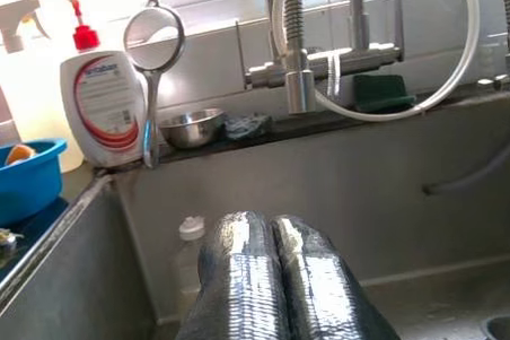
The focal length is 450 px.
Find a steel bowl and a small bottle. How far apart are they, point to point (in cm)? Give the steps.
Steel bowl: pixel (193, 130), depth ≈ 53.7 cm
Small bottle: pixel (191, 229), depth ≈ 50.0 cm
Offset in the image plane ≈ 11.7 cm
Depth offset = 53.7 − 50.0 = 3.7 cm
Total distance = √(offset in the image plane² + depth offset²) = √(11.7² + 3.7²) = 12.3 cm
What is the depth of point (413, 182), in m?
0.57
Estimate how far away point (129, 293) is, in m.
0.52
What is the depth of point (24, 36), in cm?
52.9
